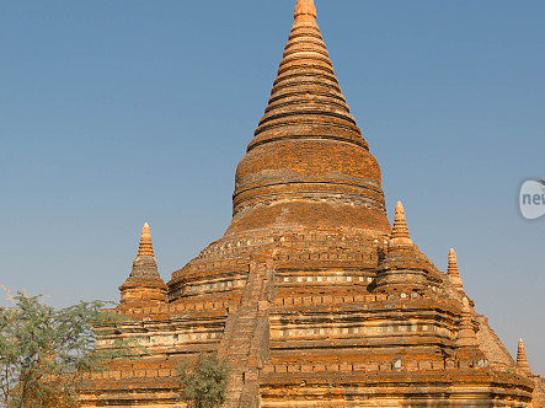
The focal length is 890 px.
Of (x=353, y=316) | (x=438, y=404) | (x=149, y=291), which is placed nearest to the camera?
(x=438, y=404)

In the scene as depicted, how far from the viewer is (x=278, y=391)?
2984 centimetres

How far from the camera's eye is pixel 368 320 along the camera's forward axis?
33.9 metres

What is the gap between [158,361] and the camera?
35378 millimetres

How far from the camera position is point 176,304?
37729 millimetres

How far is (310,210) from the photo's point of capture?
42965 mm

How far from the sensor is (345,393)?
29.2m

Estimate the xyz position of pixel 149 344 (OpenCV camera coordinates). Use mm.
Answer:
(-5104, 5854, 37019)

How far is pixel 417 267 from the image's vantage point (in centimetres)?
3625

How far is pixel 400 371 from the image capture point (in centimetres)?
2883

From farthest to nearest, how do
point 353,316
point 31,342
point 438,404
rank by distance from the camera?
point 353,316 → point 438,404 → point 31,342

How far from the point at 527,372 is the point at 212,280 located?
14.1 m

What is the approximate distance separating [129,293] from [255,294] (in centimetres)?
887

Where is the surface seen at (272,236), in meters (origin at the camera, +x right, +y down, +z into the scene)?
(0.01, 1.52, 41.18)

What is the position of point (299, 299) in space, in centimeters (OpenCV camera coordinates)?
(108, 380, 3528)

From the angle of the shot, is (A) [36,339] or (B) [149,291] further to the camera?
(B) [149,291]

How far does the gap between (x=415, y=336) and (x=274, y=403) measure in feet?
20.8

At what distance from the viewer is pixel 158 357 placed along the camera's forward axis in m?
36.6

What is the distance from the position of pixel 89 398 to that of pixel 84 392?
448 millimetres

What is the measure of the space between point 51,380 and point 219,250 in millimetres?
18087

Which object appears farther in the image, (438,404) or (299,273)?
(299,273)

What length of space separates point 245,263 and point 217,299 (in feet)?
6.82

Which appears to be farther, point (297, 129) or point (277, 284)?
point (297, 129)
